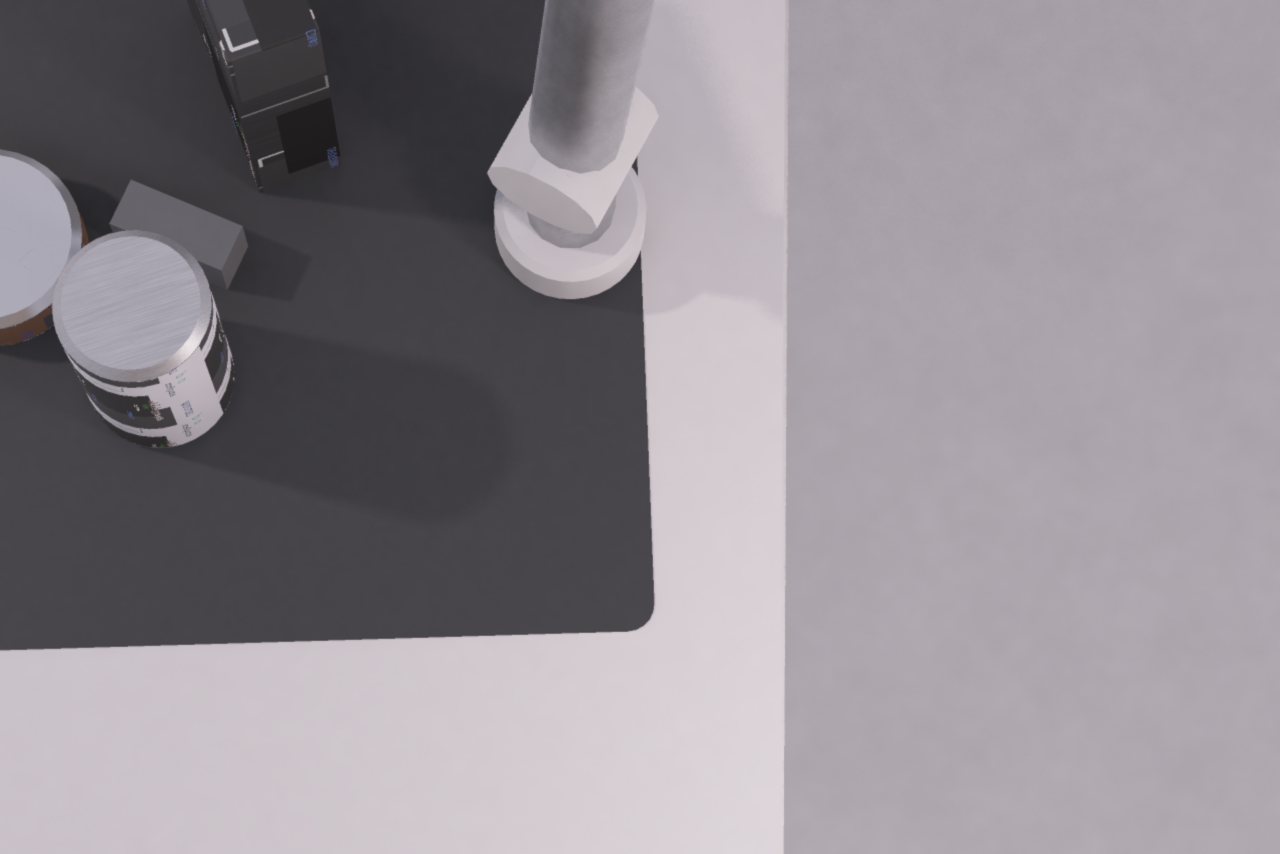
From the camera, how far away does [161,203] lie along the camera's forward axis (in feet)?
4.771

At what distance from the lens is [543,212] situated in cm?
138.3

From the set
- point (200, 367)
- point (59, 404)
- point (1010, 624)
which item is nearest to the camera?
point (200, 367)

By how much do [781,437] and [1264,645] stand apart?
78.1 cm

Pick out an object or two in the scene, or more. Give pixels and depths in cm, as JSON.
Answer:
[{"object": "can", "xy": [144, 338], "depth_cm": 134.3}]

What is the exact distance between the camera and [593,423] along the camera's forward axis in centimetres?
146.7

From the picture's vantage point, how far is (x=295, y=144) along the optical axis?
144.5 centimetres

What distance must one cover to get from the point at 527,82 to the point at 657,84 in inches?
2.39

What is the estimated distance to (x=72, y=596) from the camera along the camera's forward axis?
1439mm

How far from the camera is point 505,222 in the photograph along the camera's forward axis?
57.18 inches

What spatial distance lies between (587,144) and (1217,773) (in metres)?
0.975

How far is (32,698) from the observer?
142.8 cm

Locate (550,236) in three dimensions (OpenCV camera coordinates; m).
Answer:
(-0.040, -0.085, 1.441)

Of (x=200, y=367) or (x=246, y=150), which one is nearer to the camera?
(x=200, y=367)

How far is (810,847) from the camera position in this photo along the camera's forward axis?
2.109 metres

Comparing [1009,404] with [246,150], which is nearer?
[246,150]

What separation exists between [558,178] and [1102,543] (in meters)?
0.909

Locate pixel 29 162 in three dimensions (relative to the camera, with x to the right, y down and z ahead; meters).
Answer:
(-0.274, -0.119, 1.453)
